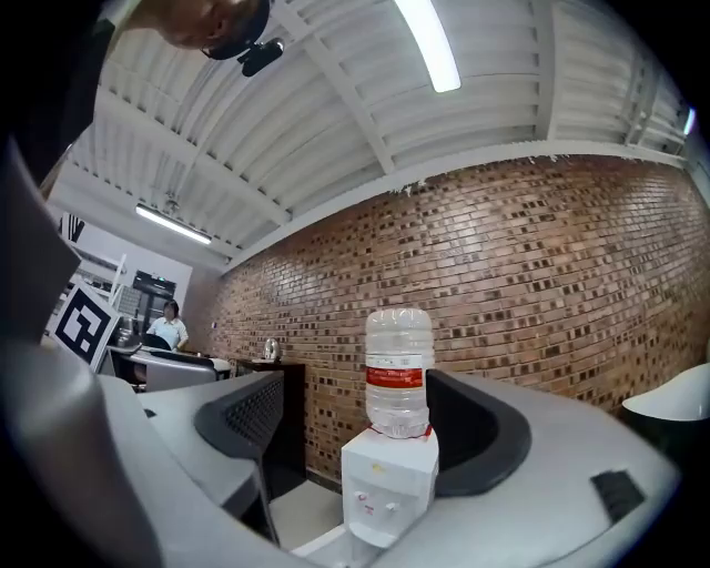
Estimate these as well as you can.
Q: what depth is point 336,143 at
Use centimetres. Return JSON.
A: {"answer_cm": 129.3}
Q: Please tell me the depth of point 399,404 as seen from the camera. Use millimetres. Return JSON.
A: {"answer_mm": 423}
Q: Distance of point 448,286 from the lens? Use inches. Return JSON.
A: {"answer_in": 36.0}
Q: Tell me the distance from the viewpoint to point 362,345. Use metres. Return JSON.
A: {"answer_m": 1.074}
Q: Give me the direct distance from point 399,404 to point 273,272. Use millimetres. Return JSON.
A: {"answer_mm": 1883}
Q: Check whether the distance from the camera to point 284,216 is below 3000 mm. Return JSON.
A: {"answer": true}
